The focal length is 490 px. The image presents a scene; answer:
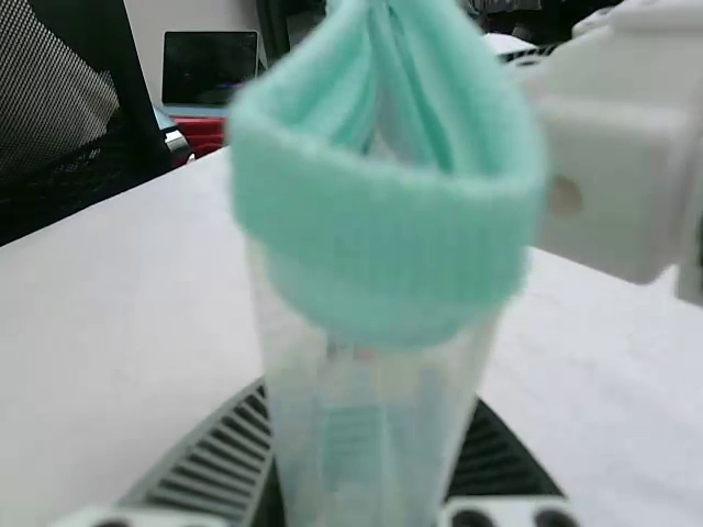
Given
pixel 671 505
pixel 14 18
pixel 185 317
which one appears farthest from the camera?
pixel 14 18

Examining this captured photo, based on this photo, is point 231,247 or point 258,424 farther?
point 231,247

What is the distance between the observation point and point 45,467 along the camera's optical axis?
0.24 m

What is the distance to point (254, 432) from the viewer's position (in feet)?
0.41

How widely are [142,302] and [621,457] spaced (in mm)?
278

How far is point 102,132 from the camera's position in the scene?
0.57 m

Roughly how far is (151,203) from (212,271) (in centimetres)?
10.3

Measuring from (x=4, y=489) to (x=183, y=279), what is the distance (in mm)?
143

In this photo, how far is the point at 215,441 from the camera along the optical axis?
0.12m

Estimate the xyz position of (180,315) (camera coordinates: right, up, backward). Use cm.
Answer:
(-10.4, -3.0, -30.1)

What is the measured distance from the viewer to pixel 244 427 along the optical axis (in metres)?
0.13

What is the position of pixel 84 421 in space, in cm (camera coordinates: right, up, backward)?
(-13.9, -8.0, -25.8)

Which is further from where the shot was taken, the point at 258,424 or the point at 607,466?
the point at 607,466

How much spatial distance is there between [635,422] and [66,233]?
1.277 feet

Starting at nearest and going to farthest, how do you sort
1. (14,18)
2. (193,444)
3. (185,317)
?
(193,444), (185,317), (14,18)

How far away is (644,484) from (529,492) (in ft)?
0.51

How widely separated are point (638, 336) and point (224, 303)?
0.24 metres

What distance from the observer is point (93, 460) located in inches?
9.53

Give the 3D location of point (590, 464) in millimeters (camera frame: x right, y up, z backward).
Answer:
(110, -92, -230)

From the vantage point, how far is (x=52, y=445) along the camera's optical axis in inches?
9.87

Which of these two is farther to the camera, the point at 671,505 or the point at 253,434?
the point at 671,505

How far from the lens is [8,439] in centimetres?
25.5

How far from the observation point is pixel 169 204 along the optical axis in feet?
1.25
